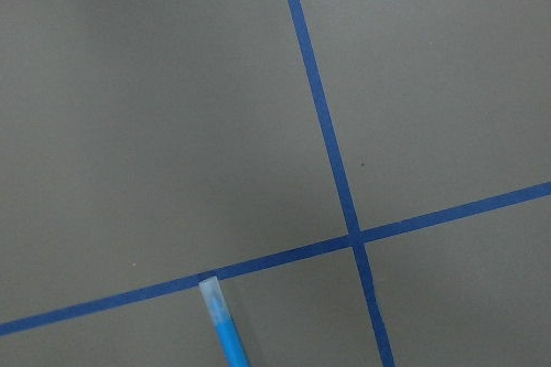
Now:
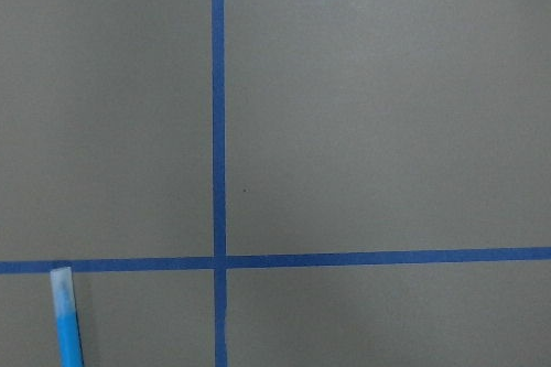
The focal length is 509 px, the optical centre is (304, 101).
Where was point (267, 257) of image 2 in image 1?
[400, 223]
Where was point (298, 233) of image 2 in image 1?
[424, 193]
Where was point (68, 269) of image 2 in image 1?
[215, 278]
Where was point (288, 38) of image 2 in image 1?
[366, 9]
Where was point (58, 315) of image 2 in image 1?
[216, 323]
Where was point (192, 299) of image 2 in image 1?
[338, 280]
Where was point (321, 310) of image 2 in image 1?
[465, 262]
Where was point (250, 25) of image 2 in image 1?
[327, 6]
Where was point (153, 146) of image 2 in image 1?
[264, 143]
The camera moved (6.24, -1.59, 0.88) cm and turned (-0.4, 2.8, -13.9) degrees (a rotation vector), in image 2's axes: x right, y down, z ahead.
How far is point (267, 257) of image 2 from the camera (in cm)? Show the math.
Same point in image 1: (400, 223)
Lens distortion: small
Without the rotation = (400, 223) rotated by (0.4, -2.8, 13.9) degrees = (343, 235)
Shift in x = 343 - 267 = 76 px
Pixels from centre = 343 - 304 = 39 px
Depth = (focal length * move right - pixels from centre * move ahead) / shift = (509 * 6.24 - 39 * 0.88) / 76 = (3176.16 - 34.32) / 76 = 3141.84 / 76 = 41.3 cm
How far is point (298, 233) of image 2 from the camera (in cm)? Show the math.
Same point in image 1: (424, 193)
Lens distortion: small
Without the rotation = (424, 193) rotated by (0.4, -2.8, 13.9) degrees = (373, 211)
Shift in x = 373 - 298 = 75 px
Pixels from centre = 373 - 304 = 69 px
Depth = (focal length * move right - pixels from centre * move ahead) / shift = (509 * 6.24 - 69 * 0.88) / 75 = (3176.16 - 60.72) / 75 = 3115.44 / 75 = 41.5 cm
